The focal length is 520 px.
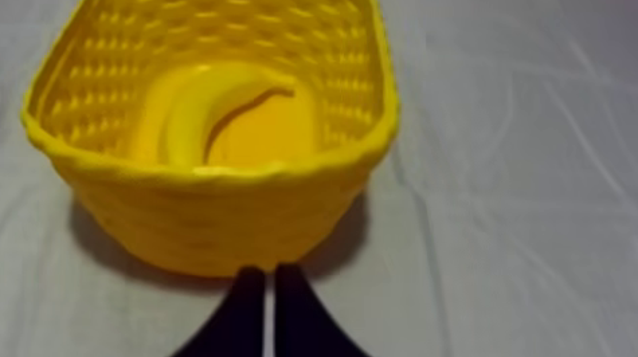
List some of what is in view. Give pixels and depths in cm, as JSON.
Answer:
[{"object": "banana", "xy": [206, 113], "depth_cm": 36.9}, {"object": "yellow basket", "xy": [212, 207], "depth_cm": 21.7}]

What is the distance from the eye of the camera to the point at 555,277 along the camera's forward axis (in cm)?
32.2

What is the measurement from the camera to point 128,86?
13.70 inches

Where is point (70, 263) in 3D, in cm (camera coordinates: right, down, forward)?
(-14.6, 5.0, 28.1)

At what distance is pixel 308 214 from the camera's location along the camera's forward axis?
241mm

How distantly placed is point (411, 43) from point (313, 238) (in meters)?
0.269

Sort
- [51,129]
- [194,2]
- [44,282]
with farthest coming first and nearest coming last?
[194,2]
[44,282]
[51,129]

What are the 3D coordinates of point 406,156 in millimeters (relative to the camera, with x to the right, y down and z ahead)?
(63, -16, 375)

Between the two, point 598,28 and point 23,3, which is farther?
point 598,28

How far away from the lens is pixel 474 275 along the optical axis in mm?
315

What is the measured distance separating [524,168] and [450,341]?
0.545ft

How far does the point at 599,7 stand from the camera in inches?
24.45

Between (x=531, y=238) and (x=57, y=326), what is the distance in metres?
0.306

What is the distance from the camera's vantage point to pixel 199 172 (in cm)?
20.3

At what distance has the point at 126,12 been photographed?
0.338 m

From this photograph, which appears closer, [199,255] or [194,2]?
[199,255]

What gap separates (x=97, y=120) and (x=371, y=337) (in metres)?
0.208

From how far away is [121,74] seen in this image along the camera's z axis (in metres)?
0.339
